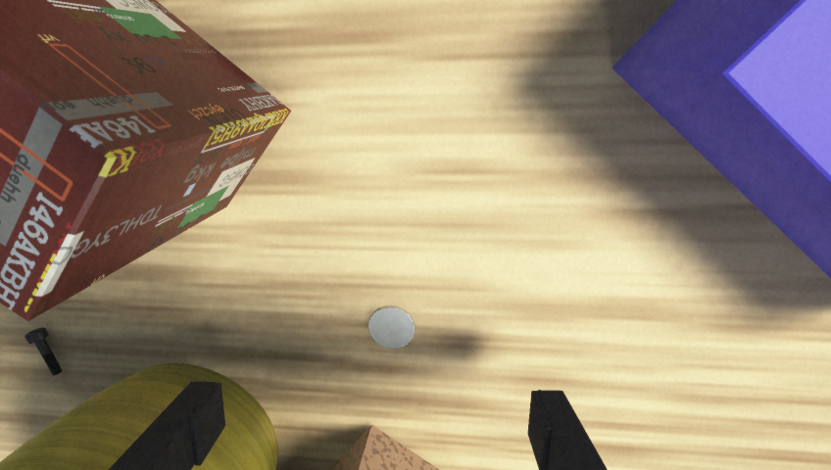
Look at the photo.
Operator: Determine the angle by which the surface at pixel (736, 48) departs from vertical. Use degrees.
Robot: 0°
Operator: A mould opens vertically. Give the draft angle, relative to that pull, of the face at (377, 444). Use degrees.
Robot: 0°
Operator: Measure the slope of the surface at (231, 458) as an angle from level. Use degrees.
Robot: 84°
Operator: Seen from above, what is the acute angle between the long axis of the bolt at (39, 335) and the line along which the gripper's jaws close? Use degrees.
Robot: 76°
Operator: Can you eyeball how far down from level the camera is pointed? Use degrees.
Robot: 69°
